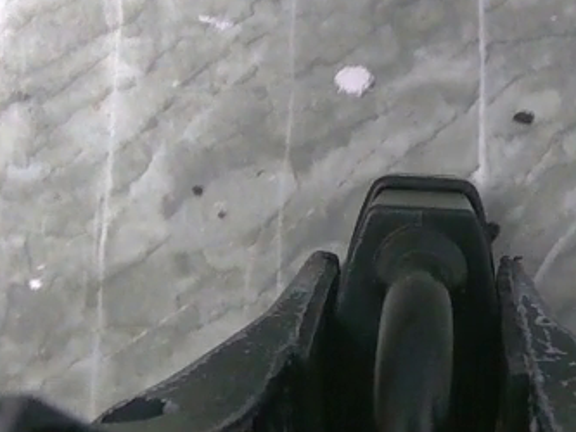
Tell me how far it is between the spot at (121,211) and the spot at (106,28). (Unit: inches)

about 1.5 inches

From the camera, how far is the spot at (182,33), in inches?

about 6.3 inches

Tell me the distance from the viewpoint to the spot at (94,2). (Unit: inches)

about 6.3 inches

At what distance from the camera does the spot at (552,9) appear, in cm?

about 15.1 centimeters

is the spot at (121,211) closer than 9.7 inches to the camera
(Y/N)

Y

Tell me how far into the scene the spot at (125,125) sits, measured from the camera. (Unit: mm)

about 162 millimeters

